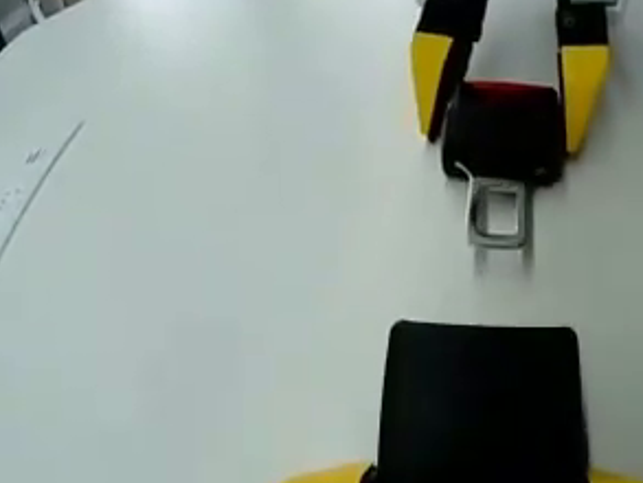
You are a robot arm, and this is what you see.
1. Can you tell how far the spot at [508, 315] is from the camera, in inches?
Roughly 5.7in from the viewpoint.
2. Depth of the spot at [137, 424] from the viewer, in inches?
The depth is 6.1in.
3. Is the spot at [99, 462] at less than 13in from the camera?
Yes.
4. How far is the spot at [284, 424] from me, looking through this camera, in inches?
Roughly 5.6in from the viewpoint.
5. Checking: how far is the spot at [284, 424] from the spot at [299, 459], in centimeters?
Around 1.3cm, point to point.
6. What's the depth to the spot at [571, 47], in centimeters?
It's 16.1cm away.
